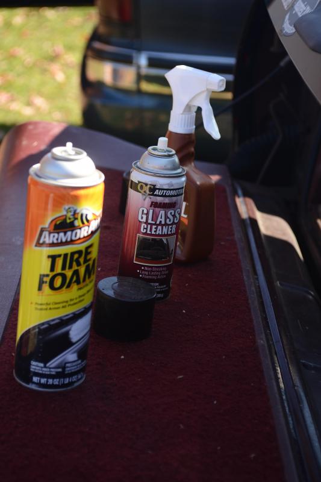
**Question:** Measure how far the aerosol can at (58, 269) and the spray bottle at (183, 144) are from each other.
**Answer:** 34.3 centimeters

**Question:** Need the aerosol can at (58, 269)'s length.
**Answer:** 22.9 centimeters

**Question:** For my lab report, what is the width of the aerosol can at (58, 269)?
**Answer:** 6.5 centimeters

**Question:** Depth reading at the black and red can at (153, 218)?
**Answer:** 104.5 centimeters

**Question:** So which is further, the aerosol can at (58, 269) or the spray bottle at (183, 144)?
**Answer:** The spray bottle

